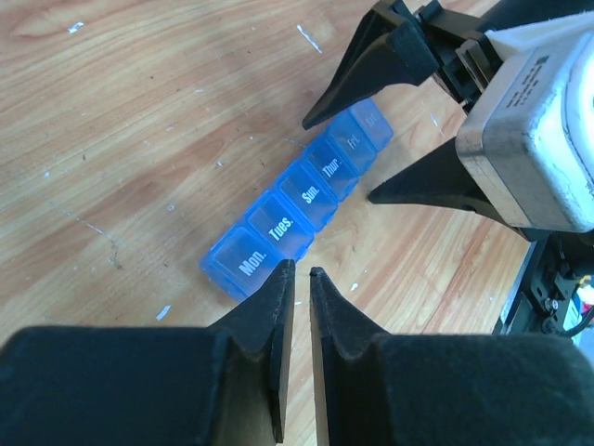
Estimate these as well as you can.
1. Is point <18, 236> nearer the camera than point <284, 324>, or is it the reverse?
point <284, 324>
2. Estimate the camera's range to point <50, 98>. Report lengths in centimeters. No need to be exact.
17 cm
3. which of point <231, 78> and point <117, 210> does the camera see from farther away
point <231, 78>
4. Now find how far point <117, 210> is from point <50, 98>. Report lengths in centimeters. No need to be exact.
6 cm
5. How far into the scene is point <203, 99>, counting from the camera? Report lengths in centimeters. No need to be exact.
21 cm
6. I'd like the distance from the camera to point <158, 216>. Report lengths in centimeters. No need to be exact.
19 cm
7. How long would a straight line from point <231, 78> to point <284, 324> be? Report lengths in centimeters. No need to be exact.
18 cm
